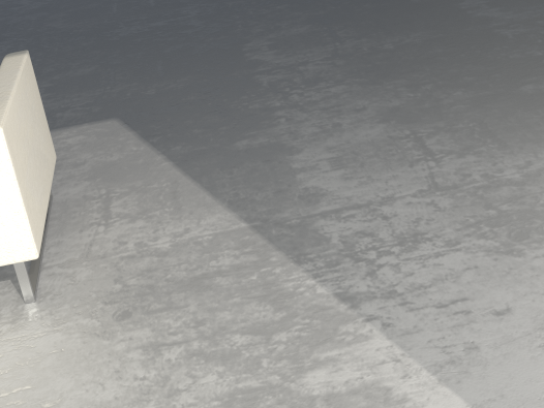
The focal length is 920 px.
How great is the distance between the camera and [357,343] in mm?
2422

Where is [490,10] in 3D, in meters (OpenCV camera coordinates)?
(1.15, -1.02, 4.82)

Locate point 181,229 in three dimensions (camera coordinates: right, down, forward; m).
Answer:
(-0.31, 0.09, 3.13)

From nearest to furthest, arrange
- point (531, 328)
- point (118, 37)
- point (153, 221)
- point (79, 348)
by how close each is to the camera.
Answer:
1. point (531, 328)
2. point (79, 348)
3. point (153, 221)
4. point (118, 37)

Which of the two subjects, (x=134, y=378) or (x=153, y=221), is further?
(x=153, y=221)

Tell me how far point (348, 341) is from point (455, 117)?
1494 millimetres

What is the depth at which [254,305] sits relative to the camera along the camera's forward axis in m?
2.65

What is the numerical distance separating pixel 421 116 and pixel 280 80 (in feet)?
2.90

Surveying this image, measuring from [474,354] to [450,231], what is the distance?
2.04ft

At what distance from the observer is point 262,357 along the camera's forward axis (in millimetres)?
2424

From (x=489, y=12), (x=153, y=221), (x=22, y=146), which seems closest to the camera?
(x=22, y=146)

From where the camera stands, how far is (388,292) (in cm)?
261

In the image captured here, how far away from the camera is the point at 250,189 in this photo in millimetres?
3331

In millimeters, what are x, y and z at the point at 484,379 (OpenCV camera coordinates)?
(504, 416, 2226)

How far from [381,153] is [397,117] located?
0.34 meters

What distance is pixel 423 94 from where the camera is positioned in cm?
391

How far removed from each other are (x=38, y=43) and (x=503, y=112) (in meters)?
3.15

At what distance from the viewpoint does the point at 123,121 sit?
4.16 m

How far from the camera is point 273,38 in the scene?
4.96 metres

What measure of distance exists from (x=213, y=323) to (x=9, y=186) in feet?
2.35

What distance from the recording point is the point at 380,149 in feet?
11.4

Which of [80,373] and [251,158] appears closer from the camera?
[80,373]
